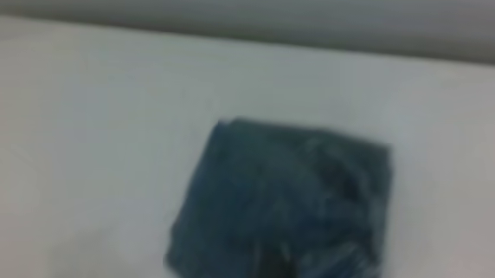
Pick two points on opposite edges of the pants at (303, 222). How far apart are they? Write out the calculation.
True span ~ 25.4 cm
Edge pixels: (182, 206), (385, 234)
Span in pixels = sqrt((385 - 182)**2 + (234 - 206)**2) = 205 px
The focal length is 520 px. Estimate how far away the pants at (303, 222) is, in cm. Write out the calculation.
Distance from the camera = focal length * true span / span in pixels = 520 * 25.4 / 205 = 64.4 cm
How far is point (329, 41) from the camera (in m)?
0.846
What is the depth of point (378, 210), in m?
0.586
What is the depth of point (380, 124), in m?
0.693
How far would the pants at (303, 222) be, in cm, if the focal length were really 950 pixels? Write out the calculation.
Distance from the camera = focal length * true span / span in pixels = 950 * 25.4 / 205 = 117.7 cm
